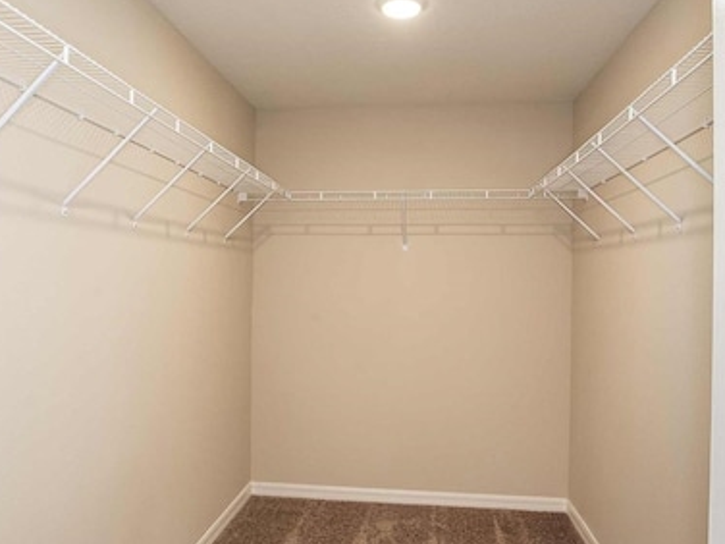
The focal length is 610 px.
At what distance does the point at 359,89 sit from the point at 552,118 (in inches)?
44.4

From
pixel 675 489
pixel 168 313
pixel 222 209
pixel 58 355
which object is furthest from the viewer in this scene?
pixel 222 209

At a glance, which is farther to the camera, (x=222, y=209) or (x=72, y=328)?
(x=222, y=209)

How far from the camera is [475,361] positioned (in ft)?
11.8

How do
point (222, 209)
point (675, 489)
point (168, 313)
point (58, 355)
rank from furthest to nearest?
point (222, 209) > point (168, 313) > point (675, 489) > point (58, 355)

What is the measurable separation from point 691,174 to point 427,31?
119 centimetres

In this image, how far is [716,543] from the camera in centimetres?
88

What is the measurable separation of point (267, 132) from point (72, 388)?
2.28m

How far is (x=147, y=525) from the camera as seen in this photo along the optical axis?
7.49 ft

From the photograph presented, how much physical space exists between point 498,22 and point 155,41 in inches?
53.0

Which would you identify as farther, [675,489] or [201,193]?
[201,193]

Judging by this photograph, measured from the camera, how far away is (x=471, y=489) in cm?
358

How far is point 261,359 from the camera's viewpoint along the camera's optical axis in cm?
371

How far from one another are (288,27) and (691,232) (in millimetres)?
1699

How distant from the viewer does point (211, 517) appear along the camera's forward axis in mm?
2982

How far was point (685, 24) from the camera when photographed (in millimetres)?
2076

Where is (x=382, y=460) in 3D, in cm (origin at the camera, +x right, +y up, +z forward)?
(12, -112, 363)

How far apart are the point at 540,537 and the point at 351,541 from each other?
0.97 m

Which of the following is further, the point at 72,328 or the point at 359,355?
the point at 359,355

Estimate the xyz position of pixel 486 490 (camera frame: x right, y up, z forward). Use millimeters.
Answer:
(724, -1283, 3573)

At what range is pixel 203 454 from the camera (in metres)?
2.90

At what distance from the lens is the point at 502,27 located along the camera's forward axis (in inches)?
101

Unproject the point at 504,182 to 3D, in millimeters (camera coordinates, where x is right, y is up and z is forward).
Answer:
(814, 515, 3585)
